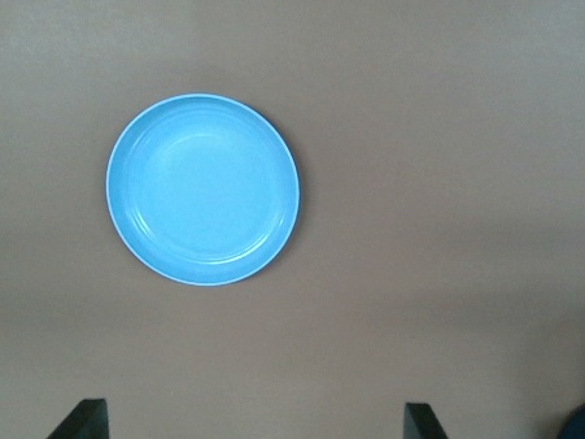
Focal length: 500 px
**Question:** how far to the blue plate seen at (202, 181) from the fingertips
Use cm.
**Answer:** 39.8 centimetres

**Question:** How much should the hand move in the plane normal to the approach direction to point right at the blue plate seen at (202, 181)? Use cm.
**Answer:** 8.2 centimetres to the left and 7.0 centimetres up

